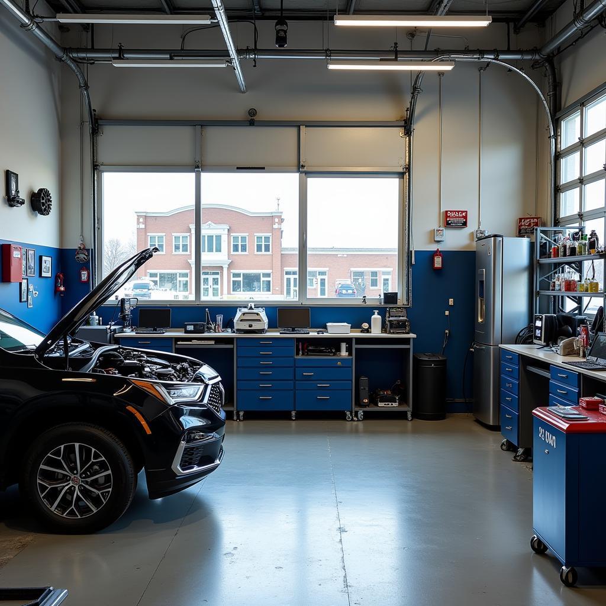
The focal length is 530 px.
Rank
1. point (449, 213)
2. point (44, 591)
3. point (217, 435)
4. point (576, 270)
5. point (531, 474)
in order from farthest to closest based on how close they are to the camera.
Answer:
point (449, 213) > point (576, 270) > point (531, 474) > point (217, 435) > point (44, 591)

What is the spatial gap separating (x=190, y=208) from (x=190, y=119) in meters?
1.11

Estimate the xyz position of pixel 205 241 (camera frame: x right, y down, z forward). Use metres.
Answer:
(-1.23, -0.78, 6.74)

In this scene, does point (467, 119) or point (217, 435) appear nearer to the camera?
point (217, 435)

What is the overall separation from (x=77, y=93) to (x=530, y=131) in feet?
18.8

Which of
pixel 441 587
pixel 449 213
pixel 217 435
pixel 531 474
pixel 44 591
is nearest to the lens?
pixel 44 591

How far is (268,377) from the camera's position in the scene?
19.9 ft

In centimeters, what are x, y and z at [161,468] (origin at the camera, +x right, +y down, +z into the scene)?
(-85, 99, 317)

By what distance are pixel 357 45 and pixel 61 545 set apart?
6.24 meters

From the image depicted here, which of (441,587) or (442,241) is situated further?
(442,241)

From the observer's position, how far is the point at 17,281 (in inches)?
216

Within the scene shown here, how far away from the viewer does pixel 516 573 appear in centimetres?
277

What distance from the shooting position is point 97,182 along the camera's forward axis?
6738 mm

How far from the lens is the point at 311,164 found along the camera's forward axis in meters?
6.71

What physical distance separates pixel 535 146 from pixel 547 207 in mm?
848

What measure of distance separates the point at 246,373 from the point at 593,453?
398 centimetres

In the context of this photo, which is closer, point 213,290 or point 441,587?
point 441,587

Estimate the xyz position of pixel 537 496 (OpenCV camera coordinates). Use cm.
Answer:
(133, 110, 303)

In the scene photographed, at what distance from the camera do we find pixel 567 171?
6148 mm

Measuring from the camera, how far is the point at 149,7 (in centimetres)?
644

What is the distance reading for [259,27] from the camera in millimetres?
6617

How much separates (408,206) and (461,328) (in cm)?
168

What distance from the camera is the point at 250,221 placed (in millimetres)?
6723
